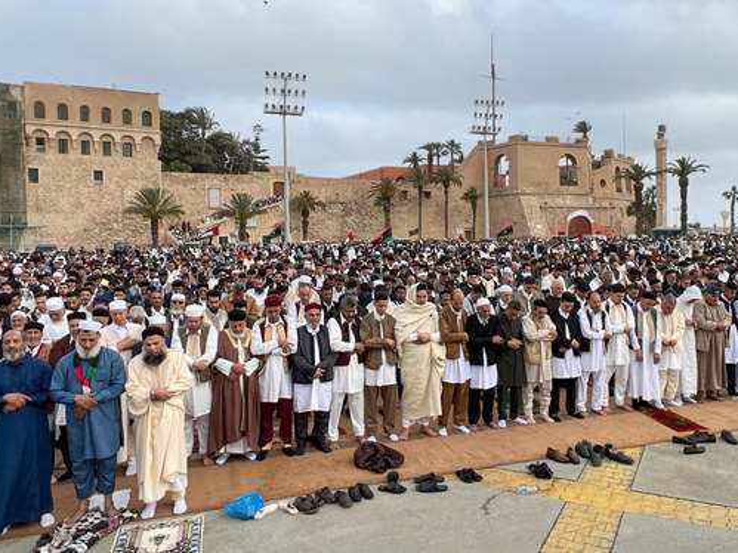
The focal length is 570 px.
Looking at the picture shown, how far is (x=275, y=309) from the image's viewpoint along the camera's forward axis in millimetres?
5979

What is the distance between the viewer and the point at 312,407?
596cm

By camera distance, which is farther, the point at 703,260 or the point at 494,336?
the point at 703,260

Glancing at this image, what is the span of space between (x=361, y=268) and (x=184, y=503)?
8633 millimetres

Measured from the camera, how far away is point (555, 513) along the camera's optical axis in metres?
4.42

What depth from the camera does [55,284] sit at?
1142 centimetres

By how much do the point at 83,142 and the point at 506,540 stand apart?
44.6 metres

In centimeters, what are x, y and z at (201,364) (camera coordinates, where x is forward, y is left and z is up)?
(534, 152, -81)

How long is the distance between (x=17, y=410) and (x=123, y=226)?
41488 mm

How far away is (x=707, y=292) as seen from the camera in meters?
7.35

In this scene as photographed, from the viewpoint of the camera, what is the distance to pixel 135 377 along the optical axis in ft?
15.7

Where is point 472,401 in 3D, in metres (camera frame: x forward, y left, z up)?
(6.69, -1.24, -1.50)

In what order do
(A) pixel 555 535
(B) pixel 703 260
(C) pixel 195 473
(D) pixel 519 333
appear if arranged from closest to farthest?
(A) pixel 555 535 → (C) pixel 195 473 → (D) pixel 519 333 → (B) pixel 703 260

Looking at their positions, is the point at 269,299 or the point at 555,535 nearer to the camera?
the point at 555,535

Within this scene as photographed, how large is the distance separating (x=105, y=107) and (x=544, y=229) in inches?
1392

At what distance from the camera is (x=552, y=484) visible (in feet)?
16.4

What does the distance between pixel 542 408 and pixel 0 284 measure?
9730 mm

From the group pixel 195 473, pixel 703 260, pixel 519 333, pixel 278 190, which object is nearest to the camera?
pixel 195 473

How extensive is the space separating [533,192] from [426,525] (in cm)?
4760

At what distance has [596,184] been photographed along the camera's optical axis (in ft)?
175

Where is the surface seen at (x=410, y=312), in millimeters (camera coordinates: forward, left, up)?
(6408, -477, -412)

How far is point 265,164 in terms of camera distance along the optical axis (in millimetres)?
56630
